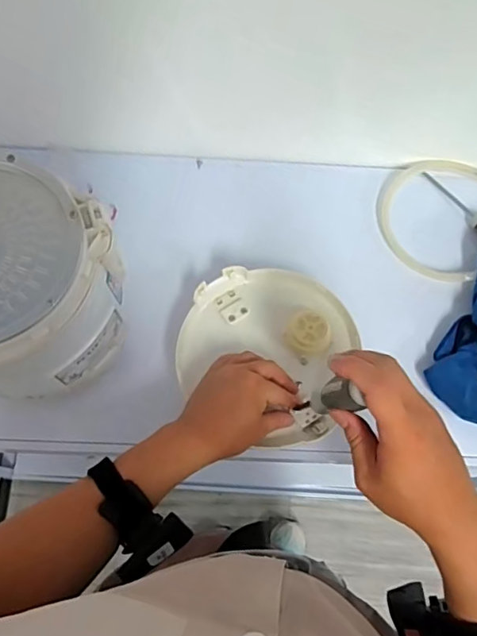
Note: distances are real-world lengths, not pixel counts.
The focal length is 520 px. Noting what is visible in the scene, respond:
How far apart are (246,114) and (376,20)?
200 millimetres

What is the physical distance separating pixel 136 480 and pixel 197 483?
108.6 centimetres

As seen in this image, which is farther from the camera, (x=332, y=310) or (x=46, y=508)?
(x=332, y=310)

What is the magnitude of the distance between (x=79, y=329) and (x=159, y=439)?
131 mm

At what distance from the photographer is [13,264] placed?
464 mm

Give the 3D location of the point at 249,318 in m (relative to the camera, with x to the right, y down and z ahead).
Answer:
(0.014, 0.004, 0.610)

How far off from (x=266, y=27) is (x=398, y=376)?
1.773 feet

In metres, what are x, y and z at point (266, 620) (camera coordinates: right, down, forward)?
(0.017, 0.180, 0.288)

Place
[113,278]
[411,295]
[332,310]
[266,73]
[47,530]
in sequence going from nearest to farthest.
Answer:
[47,530] < [113,278] < [332,310] < [411,295] < [266,73]

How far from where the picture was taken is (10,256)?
18.35 inches

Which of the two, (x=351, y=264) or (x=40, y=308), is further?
(x=351, y=264)

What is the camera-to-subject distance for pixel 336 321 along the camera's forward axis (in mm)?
594

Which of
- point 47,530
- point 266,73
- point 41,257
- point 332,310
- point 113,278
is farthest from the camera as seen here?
point 266,73

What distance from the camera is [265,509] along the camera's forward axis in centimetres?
148.6

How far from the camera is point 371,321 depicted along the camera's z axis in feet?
2.13

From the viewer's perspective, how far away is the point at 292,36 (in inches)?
27.86

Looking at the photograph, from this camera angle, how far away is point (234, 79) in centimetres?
72.9

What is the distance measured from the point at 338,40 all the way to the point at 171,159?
10.56 inches

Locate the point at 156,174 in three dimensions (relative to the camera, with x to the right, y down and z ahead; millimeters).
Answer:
(-109, -189, 728)

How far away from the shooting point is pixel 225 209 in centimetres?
70.0

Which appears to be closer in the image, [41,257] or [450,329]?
[41,257]

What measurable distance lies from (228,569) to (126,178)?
0.55 m

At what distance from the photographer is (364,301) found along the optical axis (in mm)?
660
